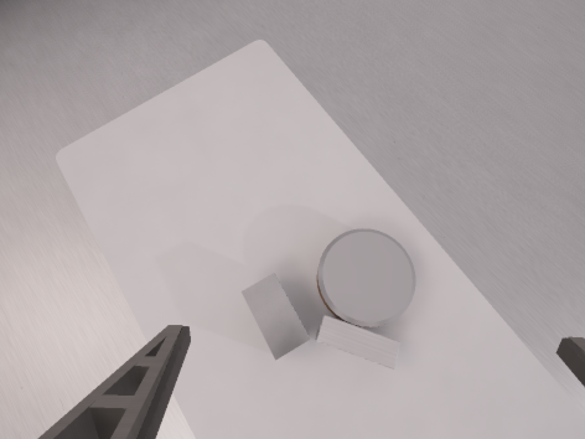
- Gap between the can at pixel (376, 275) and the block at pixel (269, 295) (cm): 2.6 centimeters
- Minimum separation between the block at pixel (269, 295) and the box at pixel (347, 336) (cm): 0.5 centimeters
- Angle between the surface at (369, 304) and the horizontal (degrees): 0 deg
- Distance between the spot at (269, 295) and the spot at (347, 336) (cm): 7.3 centimeters
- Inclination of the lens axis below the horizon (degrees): 73 deg
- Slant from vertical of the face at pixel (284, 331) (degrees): 90 deg
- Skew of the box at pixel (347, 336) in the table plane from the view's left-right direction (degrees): 19 deg
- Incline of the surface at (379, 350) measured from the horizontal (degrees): 0 deg
